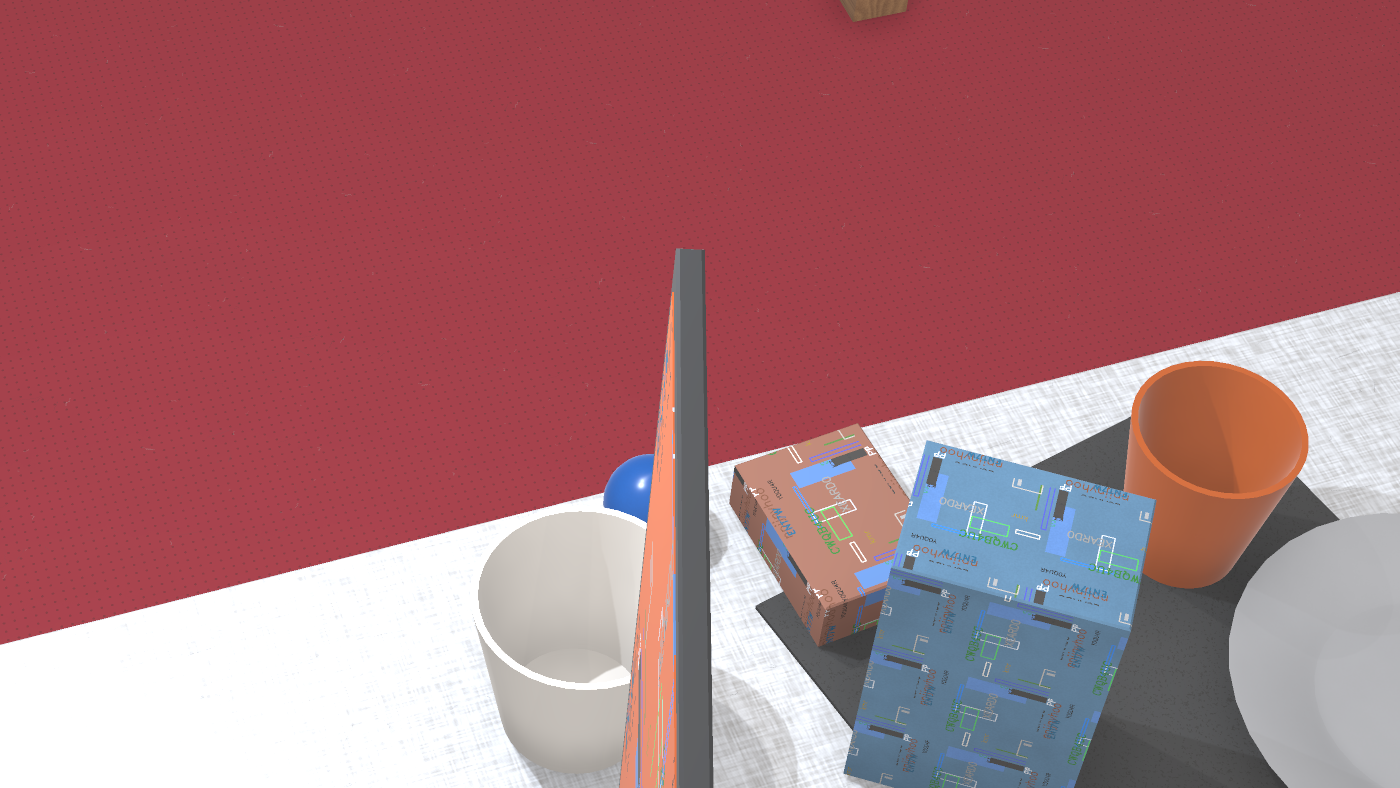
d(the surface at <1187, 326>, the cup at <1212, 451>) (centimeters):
119.2
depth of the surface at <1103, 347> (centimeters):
229.6
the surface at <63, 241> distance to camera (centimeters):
227.8
